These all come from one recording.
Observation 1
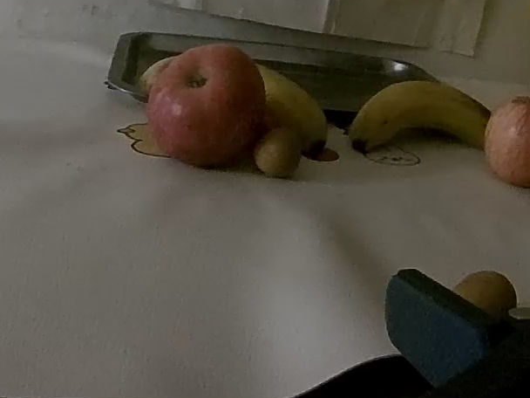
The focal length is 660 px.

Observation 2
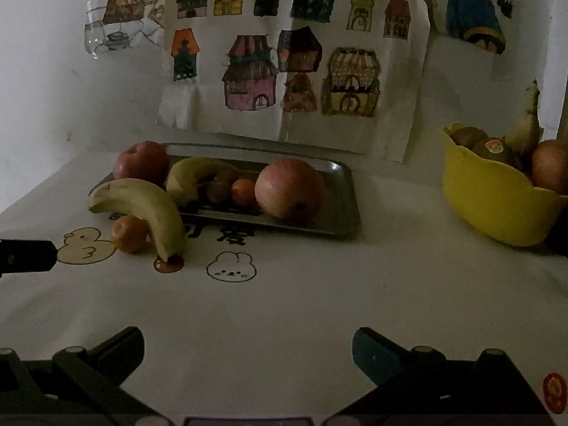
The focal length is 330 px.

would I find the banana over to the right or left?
left
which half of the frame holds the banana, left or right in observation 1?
right
